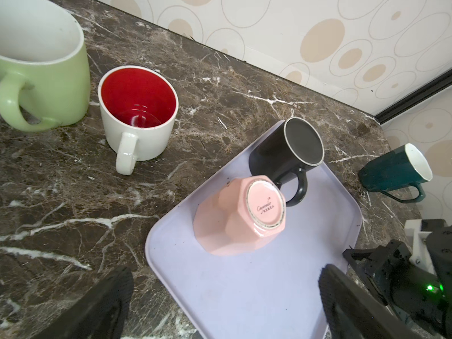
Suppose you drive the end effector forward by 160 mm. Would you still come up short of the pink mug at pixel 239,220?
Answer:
nope
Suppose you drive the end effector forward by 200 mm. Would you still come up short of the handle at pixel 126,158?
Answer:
nope
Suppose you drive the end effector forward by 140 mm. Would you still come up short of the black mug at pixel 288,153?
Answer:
yep
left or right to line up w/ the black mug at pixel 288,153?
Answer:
right
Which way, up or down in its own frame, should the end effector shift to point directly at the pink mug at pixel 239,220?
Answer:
down
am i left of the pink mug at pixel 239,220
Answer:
yep
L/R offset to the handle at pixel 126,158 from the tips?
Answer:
4.1 in left
